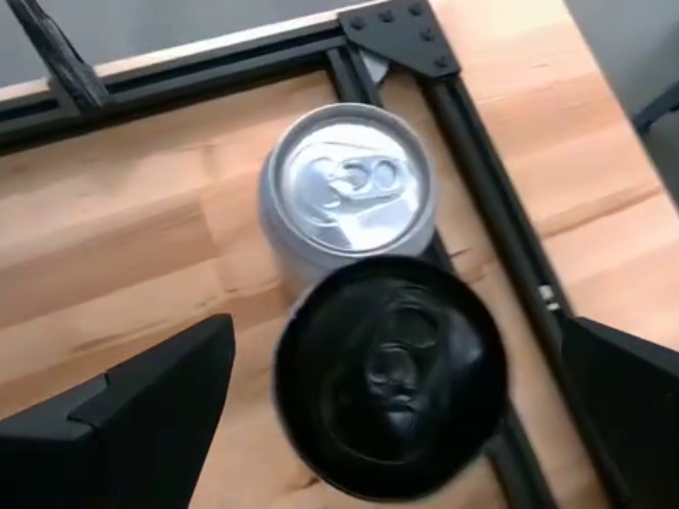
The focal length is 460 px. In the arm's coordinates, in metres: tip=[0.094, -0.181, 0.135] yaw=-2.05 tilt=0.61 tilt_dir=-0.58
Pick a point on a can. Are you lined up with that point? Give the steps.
Can: pixel (347, 200)
Where the gripper would land, going straight down: (411, 332)
Gap right in the picture: about -0.015 m
Gap up in the picture: about 0.044 m
Picture right, in the arm's axes = (cos(yaw), sin(yaw)) = (cos(-2.05), sin(-2.05)) = (-0.461, -0.887)
Picture up, in the arm's axes = (-sin(yaw), cos(yaw)) = (0.887, -0.461)
Move = gap right * picture right + gap up * picture up = -0.015 * (-0.461, -0.887) + 0.044 * (0.887, -0.461) = (0.046, -0.007) m
Target = tip + move = (0.094, -0.181) + (0.046, -0.007) = (0.140, -0.188) m
Length of the move = sqrt(0.046^2 + (-0.007)^2) = 0.047 m
Lined up (within 0.02 m)? 0.047 >= 0.02, so no
